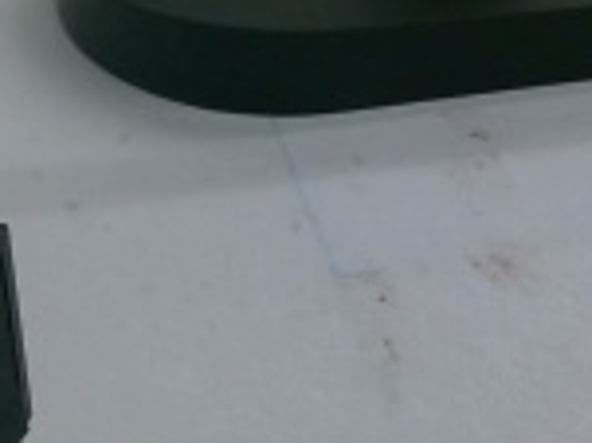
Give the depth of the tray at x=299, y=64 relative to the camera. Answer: Looks like 24.9 cm.
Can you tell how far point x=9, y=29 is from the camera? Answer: 29.0 cm, roughly.
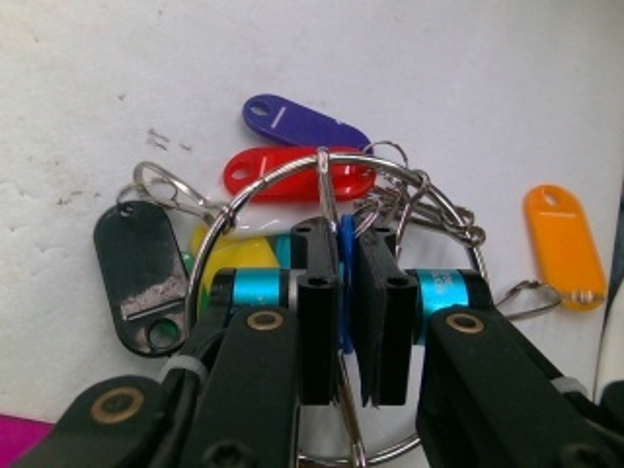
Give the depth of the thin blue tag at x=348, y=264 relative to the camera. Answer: Looks like 10.1 cm.
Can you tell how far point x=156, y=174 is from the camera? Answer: 13.4 cm, roughly.
